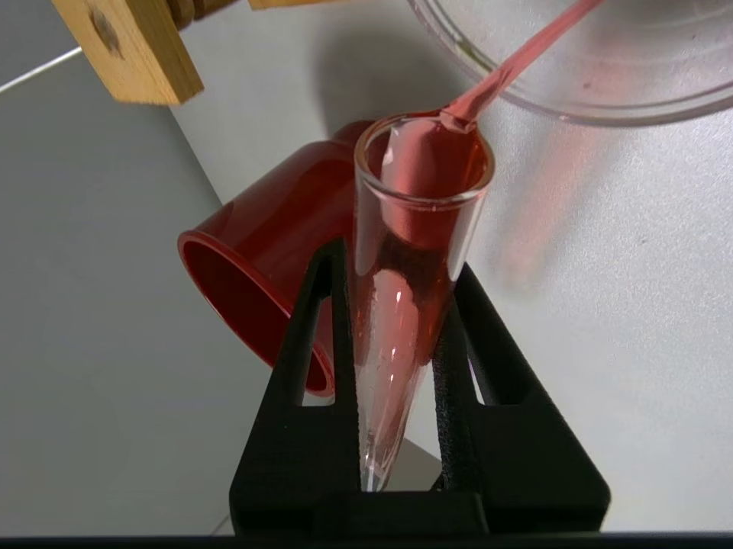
Operator: I'm trying to figure out if the dish at (x=633, y=116) or the point at (x=692, y=482) is closer to the camera. Which? Reply in plain English.
Robot: The dish at (x=633, y=116) sits closer.
Operator: How far are the point at (x=192, y=33) and the dish at (x=633, y=116) from each other? No need to be exact. Reply in plain English.
Robot: approx 9 inches
Operator: Please determine how far apart the point at (x=705, y=373) and the point at (x=692, y=482) are. No need to be exact. Reply in plain English.
Robot: Close to 3 inches.
Operator: Is the point at (x=455, y=518) at a shallower depth than the point at (x=705, y=373)?
Robot: Yes
Operator: depth from camera for the point at (x=51, y=404)
No need to be exact. Reply in plain English.
Robot: The depth is 13 inches.
Operator: How far do you reckon the point at (x=521, y=158) is from the point at (x=51, y=404)? No need to be exact. Reply in plain English.
Robot: Looks like 14 inches.
Operator: Using depth, how far is the point at (x=127, y=142) from the point at (x=455, y=518)? No need to be exact. Reply in plain English.
Robot: About 13 inches, straight-line.
Operator: Give me the range from the camera to the point at (x=127, y=142). No need to be exact. Reply in plain English.
Robot: Estimated at 13 inches.
